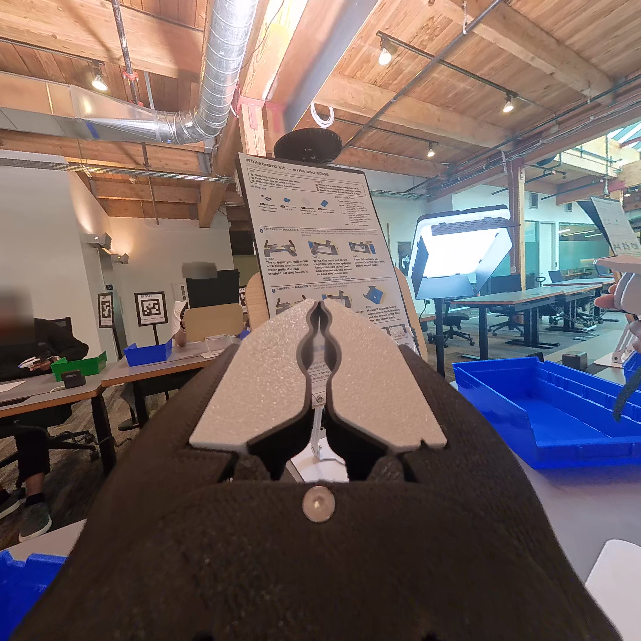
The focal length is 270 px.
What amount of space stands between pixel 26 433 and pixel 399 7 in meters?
4.237

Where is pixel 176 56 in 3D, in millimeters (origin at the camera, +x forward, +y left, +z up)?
(2309, 1234, 2268)

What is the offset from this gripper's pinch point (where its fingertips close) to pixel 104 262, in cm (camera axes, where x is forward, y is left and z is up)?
(480.7, 397.4, 105.8)

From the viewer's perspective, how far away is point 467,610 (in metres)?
0.039

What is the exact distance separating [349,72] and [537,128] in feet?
10.856

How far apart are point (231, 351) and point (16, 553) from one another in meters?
0.581

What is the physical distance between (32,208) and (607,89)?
7409 millimetres

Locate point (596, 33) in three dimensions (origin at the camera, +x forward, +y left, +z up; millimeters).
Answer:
(2835, -2909, 3022)

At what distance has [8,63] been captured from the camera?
2.532 metres

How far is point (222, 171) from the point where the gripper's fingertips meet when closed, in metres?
4.477

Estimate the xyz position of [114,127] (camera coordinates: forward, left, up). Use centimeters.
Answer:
(233.4, 179.2, 167.3)

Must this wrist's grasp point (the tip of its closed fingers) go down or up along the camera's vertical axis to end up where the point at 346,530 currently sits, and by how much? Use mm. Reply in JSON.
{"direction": "down", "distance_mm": 45}

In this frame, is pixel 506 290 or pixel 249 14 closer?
pixel 249 14

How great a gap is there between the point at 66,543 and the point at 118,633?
0.560 meters

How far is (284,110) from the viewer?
8.640 ft

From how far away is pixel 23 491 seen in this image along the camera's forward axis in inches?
61.70

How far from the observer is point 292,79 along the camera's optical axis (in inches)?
90.87

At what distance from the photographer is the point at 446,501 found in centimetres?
5.1

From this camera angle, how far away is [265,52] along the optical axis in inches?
80.39

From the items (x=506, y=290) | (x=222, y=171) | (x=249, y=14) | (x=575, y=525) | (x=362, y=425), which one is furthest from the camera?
(x=506, y=290)

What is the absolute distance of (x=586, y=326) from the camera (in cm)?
434.3

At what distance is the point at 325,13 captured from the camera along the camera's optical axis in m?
1.782

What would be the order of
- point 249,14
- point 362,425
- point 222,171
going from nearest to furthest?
point 362,425 < point 249,14 < point 222,171

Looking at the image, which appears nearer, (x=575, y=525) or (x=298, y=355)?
(x=298, y=355)

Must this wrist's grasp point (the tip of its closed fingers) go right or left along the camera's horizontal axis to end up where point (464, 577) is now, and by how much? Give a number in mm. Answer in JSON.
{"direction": "right", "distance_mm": 23}

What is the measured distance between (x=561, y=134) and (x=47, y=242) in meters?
7.170

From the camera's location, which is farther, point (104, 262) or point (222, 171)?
point (104, 262)
